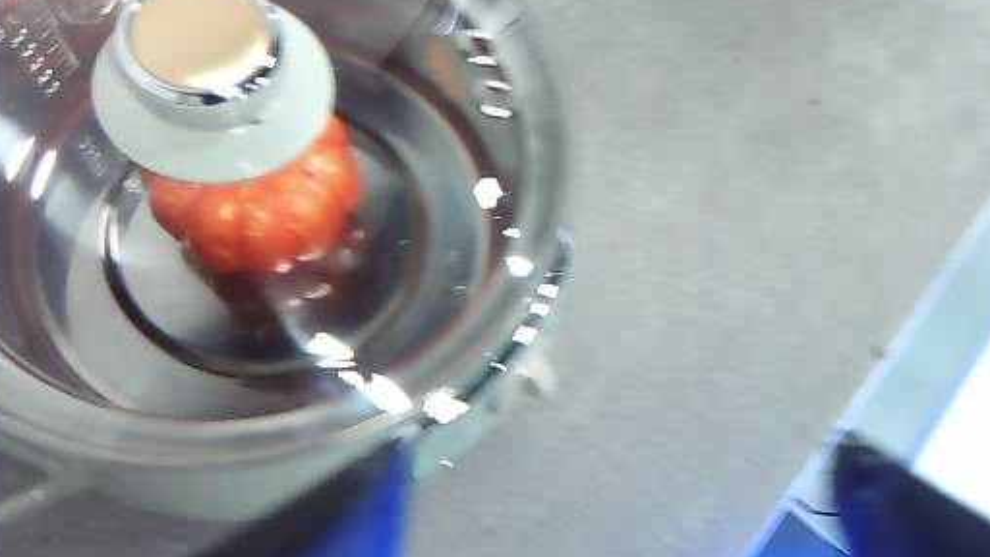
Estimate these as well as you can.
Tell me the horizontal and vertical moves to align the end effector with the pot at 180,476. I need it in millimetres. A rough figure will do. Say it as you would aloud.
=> Left one hundred forty-two millimetres, then down eighty-seven millimetres
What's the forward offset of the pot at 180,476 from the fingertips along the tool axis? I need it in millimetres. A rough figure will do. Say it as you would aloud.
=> One hundred thirty-two millimetres
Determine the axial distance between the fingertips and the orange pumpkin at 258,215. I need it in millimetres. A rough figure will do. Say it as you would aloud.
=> Two hundred twenty-two millimetres
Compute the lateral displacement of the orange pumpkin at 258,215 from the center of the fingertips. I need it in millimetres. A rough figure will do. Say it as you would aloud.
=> Left one hundred forty-three millimetres
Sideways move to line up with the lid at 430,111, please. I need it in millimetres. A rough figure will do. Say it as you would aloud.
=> Left ninety-two millimetres
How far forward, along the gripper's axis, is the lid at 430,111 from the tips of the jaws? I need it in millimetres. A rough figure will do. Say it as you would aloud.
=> Three hundred sixteen millimetres
